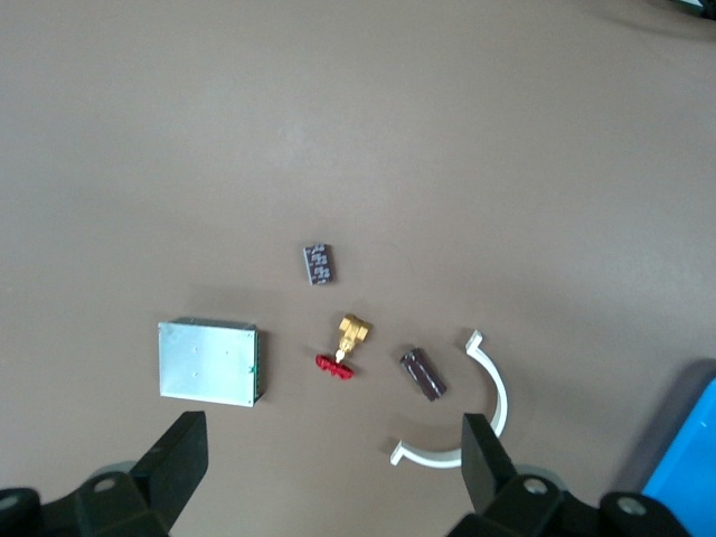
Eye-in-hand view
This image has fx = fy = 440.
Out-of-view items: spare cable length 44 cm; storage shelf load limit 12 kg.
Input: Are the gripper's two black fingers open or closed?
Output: The gripper's fingers are open, with a wide gap between them.
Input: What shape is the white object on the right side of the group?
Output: A curved arc
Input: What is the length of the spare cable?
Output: The spare cable is 44 cm long.
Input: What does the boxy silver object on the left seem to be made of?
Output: It seems to be made of metal.
Input: Between the silver-grey box at (209, 361) and the brass valve at (345, 347), how far is it? No need to be exact.
Output: 176 mm
Input: Is the brass valve at (345, 347) nearer than 730 mm to the camera or not? Answer yes or no.
Output: Yes
